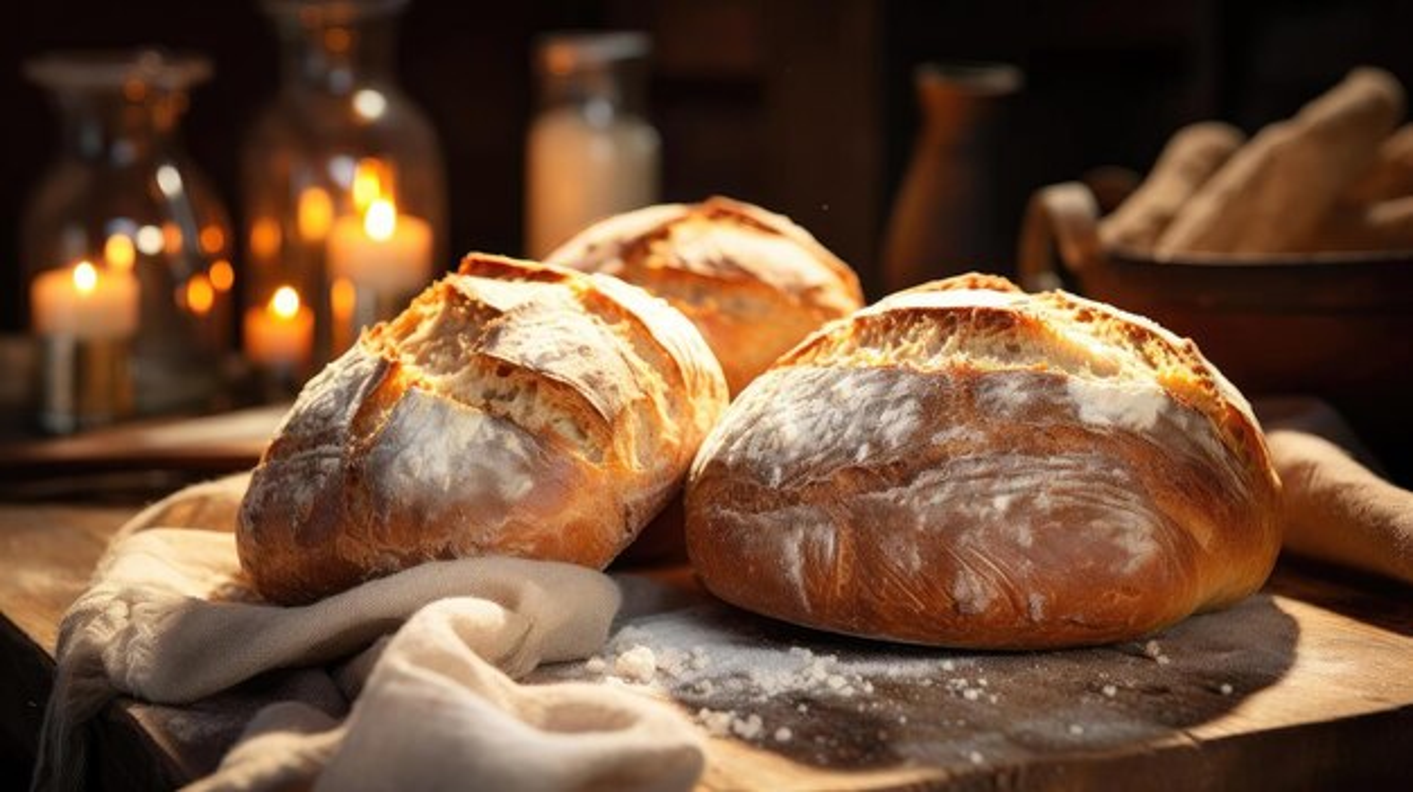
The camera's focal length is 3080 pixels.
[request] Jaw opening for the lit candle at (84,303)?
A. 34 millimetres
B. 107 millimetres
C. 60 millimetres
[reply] C
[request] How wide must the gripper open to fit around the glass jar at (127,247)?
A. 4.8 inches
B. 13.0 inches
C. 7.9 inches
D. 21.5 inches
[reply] A
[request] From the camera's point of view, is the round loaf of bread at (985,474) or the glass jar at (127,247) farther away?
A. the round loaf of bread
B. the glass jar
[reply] B
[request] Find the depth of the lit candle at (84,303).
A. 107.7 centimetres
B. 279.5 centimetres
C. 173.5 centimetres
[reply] C
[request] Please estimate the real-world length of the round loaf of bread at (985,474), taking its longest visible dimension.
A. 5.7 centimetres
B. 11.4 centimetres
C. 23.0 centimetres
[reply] C
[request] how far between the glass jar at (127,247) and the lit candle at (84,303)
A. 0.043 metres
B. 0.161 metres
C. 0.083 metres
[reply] C
